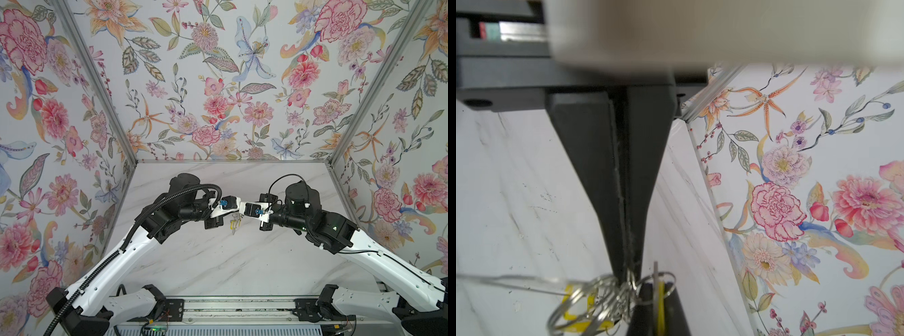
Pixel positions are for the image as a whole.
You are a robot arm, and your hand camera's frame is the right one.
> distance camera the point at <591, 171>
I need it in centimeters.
about 7.8 centimeters
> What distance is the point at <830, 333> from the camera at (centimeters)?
about 55.3 centimeters
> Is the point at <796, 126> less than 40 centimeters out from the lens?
no
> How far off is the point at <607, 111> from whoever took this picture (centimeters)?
about 7.5 centimeters
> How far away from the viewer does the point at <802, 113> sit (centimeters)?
about 64.7 centimeters
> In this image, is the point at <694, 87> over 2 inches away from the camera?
yes
